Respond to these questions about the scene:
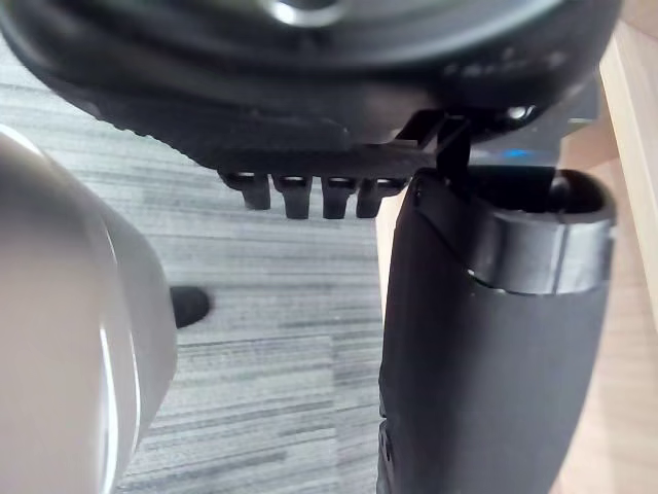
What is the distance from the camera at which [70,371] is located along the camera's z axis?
113 mm

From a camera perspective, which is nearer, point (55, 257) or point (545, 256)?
point (545, 256)

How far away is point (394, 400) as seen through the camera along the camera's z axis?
0.216 ft

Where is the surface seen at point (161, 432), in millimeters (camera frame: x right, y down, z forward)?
(-272, 260, 469)

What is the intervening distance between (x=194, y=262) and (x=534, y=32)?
566mm

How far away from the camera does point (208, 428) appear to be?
492mm

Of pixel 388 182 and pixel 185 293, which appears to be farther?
pixel 185 293

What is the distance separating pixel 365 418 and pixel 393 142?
61.5cm

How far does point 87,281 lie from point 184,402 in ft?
1.444

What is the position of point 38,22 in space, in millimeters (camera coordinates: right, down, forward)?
(-36, -28, 35)

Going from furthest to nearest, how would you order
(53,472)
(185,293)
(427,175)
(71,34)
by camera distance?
(185,293), (53,472), (427,175), (71,34)

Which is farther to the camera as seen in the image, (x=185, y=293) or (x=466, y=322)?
(x=185, y=293)

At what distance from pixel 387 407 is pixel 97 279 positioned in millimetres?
134

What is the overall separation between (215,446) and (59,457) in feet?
1.505

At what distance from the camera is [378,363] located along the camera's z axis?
61.9 centimetres

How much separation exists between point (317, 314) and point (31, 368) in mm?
498

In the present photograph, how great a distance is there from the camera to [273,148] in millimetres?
70

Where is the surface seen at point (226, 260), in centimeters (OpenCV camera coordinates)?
(-20.4, -0.3, 55.1)

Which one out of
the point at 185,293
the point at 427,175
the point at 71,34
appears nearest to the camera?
the point at 71,34

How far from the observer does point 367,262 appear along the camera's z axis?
0.654 m

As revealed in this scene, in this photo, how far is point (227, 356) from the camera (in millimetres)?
523

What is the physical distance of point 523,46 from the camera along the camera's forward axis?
0.125ft

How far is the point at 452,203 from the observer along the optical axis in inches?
1.82
